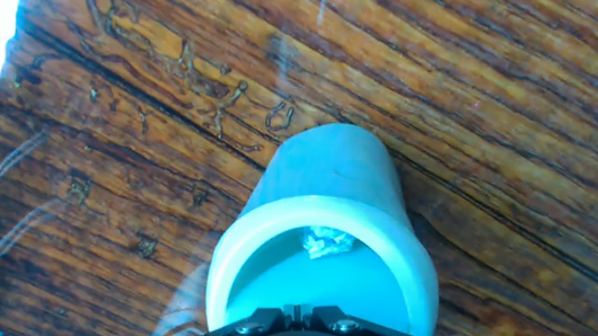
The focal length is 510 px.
Q1. From the camera, how far is the surface at (3,131) in mm?
A1. about 432 millimetres

Q2. Range to the surface at (439,49) in mm?
A2. about 359 millimetres

Q3. I'd like the distance from the camera to the surface at (132,168). Give it in mm.
A3. about 432 millimetres

Q4. Calculate the distance from the surface at (495,244) to the surface at (481,173). Give it in mm.
A4. about 67 millimetres

Q5. Compute the depth of the surface at (415,33) in camera coordinates. Give it in mm.
A5. about 357 millimetres

Q6. Is the surface at (481,173) less than 300 millimetres from the camera? Write 1 for yes and 0 for no.
A6. 0

Q7. What's the distance to the surface at (495,244) from the camera position in mm?
A7. about 417 millimetres

